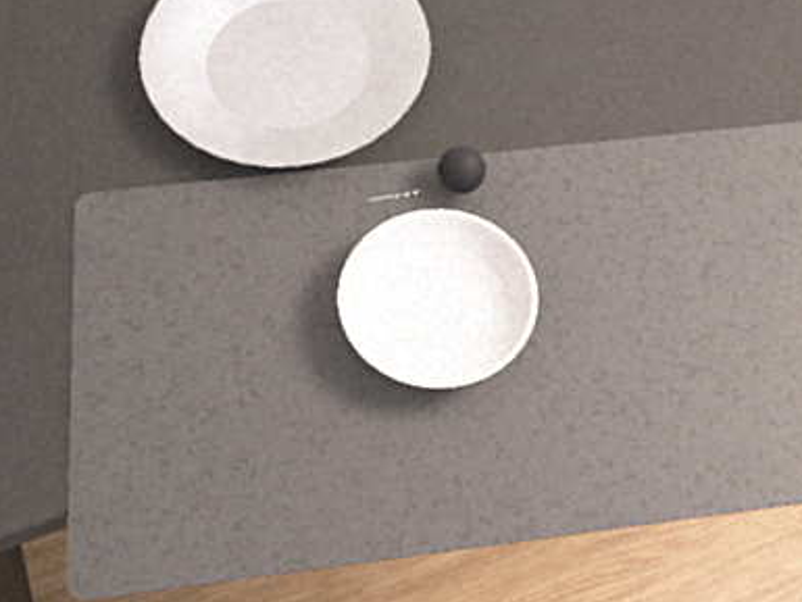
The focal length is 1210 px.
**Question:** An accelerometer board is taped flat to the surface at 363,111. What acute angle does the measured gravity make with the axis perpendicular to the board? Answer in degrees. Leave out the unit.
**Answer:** 22

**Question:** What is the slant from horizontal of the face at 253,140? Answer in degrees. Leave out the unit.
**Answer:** 23

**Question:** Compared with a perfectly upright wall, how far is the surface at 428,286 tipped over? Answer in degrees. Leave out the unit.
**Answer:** 90

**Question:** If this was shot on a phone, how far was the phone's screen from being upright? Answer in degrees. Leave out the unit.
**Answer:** 63

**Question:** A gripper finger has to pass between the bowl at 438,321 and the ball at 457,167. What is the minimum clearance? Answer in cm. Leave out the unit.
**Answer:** 3.0

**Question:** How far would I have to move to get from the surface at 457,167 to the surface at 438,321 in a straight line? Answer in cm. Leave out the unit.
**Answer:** 12.6

